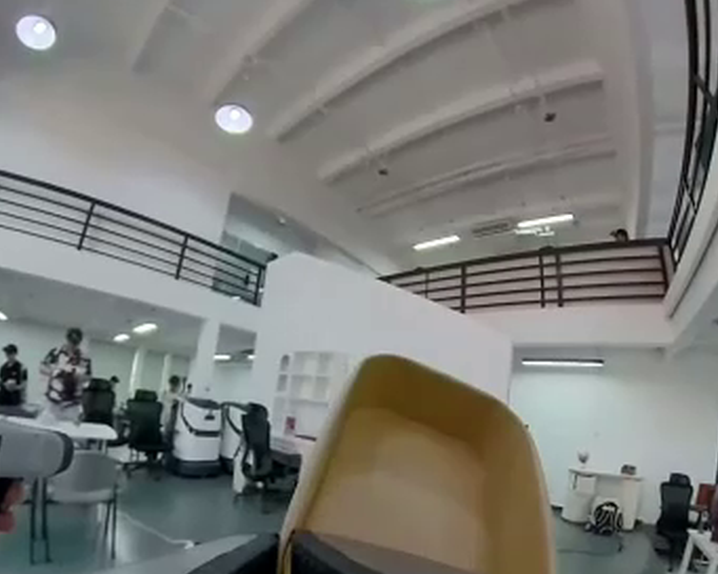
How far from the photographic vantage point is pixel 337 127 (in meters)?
6.284

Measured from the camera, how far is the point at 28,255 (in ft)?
8.998

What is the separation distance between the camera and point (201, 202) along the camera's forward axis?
5149 millimetres

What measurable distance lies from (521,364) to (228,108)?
5674 millimetres

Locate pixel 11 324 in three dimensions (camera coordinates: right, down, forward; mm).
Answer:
(-7748, 268, 4602)

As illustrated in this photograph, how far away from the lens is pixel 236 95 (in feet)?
17.922

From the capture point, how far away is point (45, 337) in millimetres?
5154

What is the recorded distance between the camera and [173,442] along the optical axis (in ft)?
10.569

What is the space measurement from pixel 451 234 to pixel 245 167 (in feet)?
16.641

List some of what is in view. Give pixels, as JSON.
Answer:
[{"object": "container", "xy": [426, 463]}]

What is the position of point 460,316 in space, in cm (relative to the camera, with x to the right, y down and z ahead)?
(102.6, 27.1, 329.4)

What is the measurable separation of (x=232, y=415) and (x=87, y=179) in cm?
420.5

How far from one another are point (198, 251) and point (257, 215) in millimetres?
2609

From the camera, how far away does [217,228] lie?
531.1 cm

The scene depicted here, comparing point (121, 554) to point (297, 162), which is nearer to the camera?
point (121, 554)

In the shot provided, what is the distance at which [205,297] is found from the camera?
466.7 centimetres

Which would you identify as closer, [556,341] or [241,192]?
[556,341]
